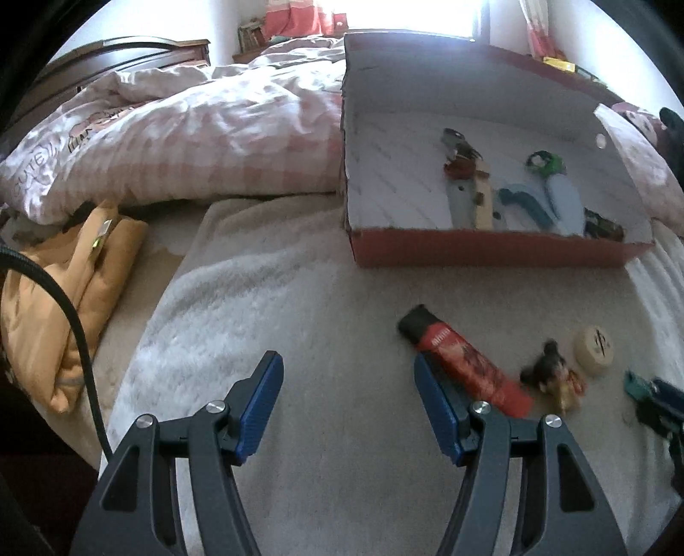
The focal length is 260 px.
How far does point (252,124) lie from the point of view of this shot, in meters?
About 0.210 meters.
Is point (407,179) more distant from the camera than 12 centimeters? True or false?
True.
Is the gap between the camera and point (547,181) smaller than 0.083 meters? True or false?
False.
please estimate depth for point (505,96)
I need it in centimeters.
About 17.0 centimeters.
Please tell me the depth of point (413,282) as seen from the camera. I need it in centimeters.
About 16.0 centimeters.
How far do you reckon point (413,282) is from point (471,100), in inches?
About 7.8 inches.
